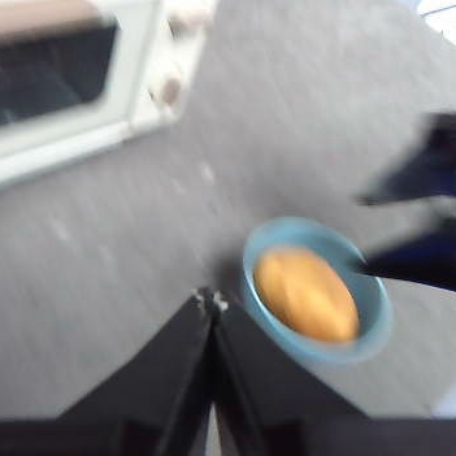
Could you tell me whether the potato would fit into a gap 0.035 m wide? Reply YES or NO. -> NO
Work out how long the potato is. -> around 0.095 m
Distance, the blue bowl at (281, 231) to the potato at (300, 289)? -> Around 0.060 m.
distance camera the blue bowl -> Somewhere near 0.508 m.
